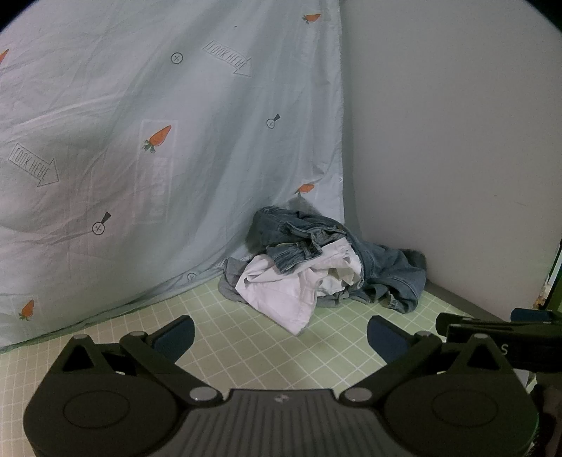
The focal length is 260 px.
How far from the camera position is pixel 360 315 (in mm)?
564

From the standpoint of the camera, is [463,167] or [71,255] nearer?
[71,255]

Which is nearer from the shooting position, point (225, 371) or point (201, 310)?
point (225, 371)

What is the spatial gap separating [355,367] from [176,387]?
1.342ft

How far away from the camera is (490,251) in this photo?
0.533 meters

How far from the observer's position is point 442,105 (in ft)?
1.742

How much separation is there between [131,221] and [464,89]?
0.866m

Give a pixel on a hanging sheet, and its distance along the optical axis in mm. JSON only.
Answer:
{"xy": [148, 134], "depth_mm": 440}

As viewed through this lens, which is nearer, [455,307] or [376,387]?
[376,387]

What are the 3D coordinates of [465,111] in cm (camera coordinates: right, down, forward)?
(46.9, -37.4, 48.2)

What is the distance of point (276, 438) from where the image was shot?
4.6cm

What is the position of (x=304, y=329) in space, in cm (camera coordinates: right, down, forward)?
(3.9, 14.1, 49.7)

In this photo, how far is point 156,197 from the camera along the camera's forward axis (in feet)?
1.626

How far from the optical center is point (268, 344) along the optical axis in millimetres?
464

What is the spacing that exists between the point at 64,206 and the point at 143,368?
530 millimetres

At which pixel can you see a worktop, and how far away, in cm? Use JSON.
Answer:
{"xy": [267, 355], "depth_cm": 44.1}

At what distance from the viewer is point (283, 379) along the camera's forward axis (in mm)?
396

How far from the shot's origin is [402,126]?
652 mm

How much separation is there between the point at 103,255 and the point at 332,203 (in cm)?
67.2
